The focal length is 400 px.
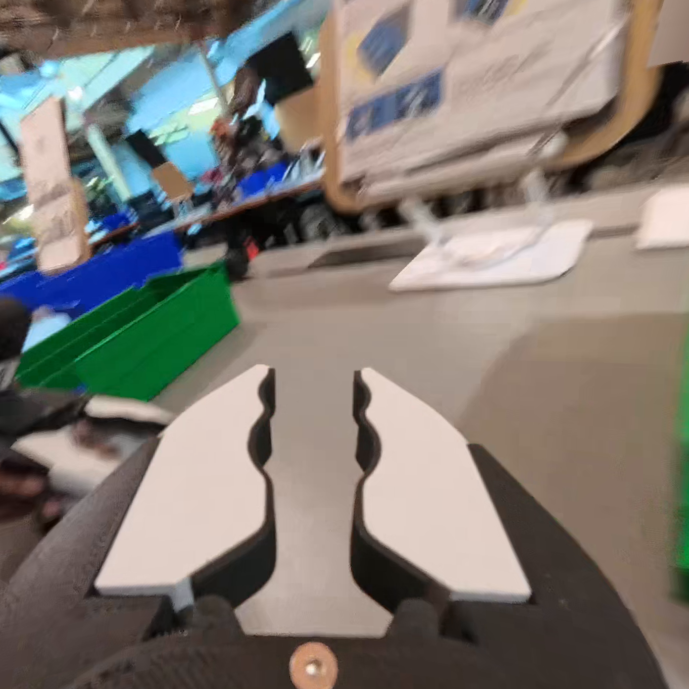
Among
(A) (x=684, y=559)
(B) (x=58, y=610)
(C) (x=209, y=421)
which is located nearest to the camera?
(B) (x=58, y=610)

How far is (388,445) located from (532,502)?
0.031 m

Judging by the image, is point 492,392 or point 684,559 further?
point 492,392

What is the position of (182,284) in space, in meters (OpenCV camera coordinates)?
(-0.289, -0.097, 0.701)

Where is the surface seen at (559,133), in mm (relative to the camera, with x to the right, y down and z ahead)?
(193, -186, 409)

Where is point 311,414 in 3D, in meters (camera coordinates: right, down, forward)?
(-0.035, 0.073, 0.386)

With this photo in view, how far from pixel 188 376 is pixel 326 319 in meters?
0.214

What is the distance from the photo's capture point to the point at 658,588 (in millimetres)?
183

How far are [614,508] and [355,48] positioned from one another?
0.541m

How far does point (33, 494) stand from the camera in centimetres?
26.1

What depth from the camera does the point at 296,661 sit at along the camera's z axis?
4.6 centimetres

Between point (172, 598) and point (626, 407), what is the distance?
0.316 metres

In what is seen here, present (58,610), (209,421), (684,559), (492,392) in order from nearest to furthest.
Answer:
(58,610) < (209,421) < (684,559) < (492,392)

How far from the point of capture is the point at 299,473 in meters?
0.316

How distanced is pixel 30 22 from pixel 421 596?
7.505 metres

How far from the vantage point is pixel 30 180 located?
125.9 cm

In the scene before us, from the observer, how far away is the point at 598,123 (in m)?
0.394

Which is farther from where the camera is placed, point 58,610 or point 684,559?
point 684,559

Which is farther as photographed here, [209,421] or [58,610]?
[209,421]

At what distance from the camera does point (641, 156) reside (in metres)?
3.117

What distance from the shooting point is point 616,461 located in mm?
249

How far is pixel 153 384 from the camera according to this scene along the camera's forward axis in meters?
0.526
